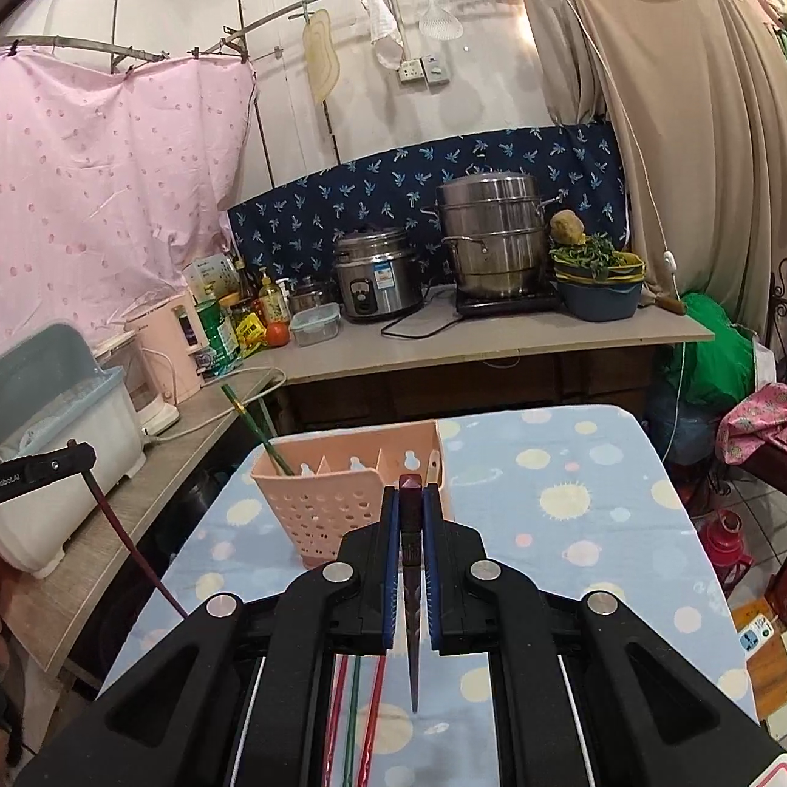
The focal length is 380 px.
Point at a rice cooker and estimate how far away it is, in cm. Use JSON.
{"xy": [378, 267], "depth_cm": 99.4}
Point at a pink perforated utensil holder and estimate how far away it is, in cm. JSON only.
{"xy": [334, 500], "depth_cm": 33.4}
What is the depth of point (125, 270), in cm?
74.8
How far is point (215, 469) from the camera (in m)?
0.78
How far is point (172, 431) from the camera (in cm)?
66.4
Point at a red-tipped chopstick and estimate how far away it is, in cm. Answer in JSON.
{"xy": [381, 665], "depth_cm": 28.3}
